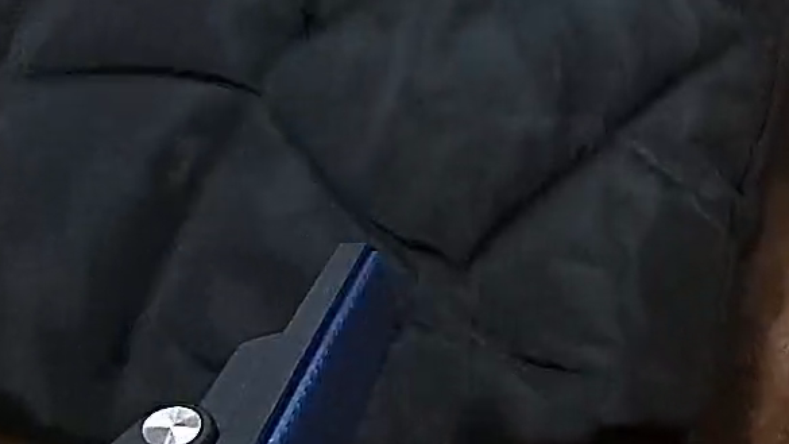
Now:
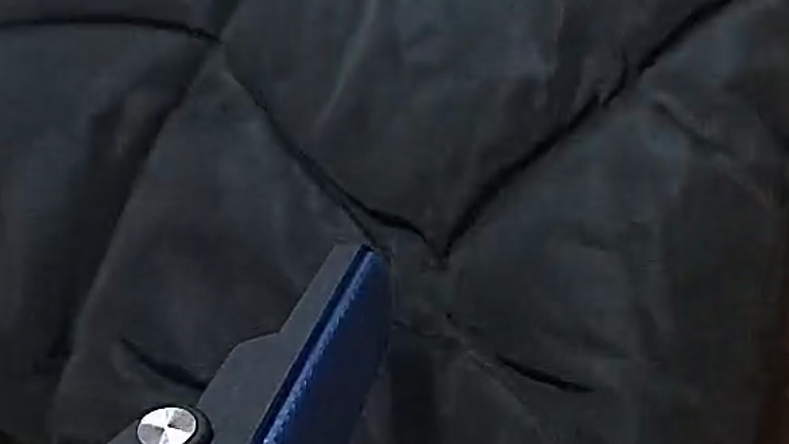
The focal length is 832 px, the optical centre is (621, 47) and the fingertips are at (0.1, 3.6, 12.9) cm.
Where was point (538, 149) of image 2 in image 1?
[542, 187]
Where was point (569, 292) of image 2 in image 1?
[567, 299]
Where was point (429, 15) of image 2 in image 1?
[447, 76]
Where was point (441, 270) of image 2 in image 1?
[464, 285]
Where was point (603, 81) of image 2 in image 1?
[591, 134]
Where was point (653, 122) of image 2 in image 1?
[632, 167]
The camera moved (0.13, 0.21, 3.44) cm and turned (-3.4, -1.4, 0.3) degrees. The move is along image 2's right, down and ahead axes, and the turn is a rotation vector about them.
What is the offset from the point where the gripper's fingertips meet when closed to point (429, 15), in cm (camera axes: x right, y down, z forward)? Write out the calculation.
In image 1: (447, 76)
Lens distortion: small
With the camera's turn undone = (447, 76) rotated by (3.4, 1.4, -0.3) degrees = (468, 27)
Disparity in x = 468 - 429 = 39 px
Pixels from centre = 468 - 621 = -153 px
Depth = (focal length × move right - pixels from centre × move ahead) / disparity = (832 × 0.13 - (-153) × 3.44) / 39 = (108.16 - (-526.32)) / 39 = 634.48 / 39 = 16.3 cm
Right of the camera = (x - centre x) × depth / focal length = (429 - 621) × 16.3 / 832 = -3.8 cm
Down from the camera = (y - centre y) × depth / focal length = (15 - 47) × 16.3 / 832 = -0.6 cm
Offset = (right, down, depth) - fingertips = (-3.8, -0.6, 16.3) - (0.1, 3.6, 12.9) = (-3.9, -4.2, 3.4) cm
Is that point where the fingertips would close? no
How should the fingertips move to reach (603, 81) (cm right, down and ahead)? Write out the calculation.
In image 1: (591, 134)
Lens distortion: small
With the camera's turn undone = (591, 134) rotated by (3.4, 1.4, -0.3) degrees = (612, 84)
Disparity in x = 612 - 603 = 9 px, too small to triangulate
Depth by eye ≈ 14.4 cm
Right of the camera = (x - centre x) × depth / focal length = (603 - 621) × 14.4 / 832 = -0.3 cm
Down from the camera = (y - centre y) × depth / focal length = (81 - 47) × 14.4 / 832 = 0.6 cm
Offset = (right, down, depth) - fingertips = (-0.3, 0.6, 14.4) - (0.1, 3.6, 12.9) = (-0.4, -3.0, 1.5) cm
Is that point where the fingertips would close? no
